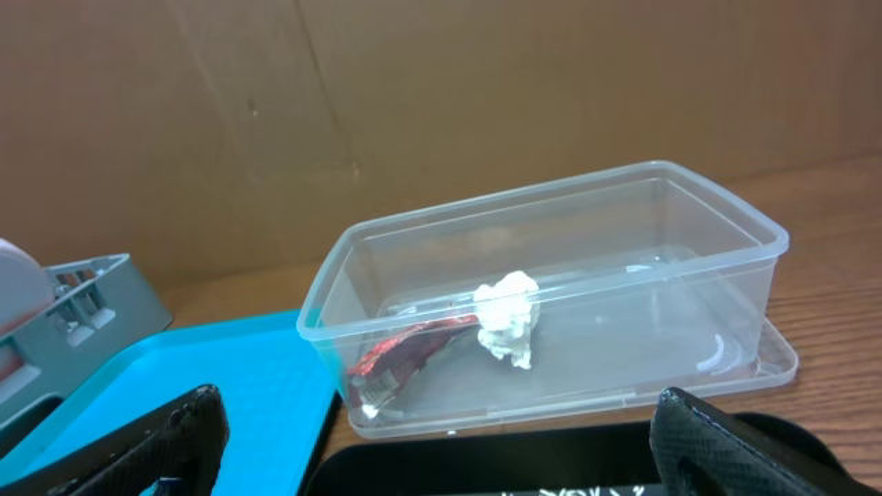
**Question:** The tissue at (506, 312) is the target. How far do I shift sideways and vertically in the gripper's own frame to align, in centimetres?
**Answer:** Right by 4.2 centimetres, down by 8.1 centimetres

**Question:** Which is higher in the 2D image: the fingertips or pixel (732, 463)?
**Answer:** The fingertips

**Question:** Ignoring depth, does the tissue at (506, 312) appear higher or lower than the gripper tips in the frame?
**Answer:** Higher

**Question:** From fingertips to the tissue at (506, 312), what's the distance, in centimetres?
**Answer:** About 18.7 centimetres

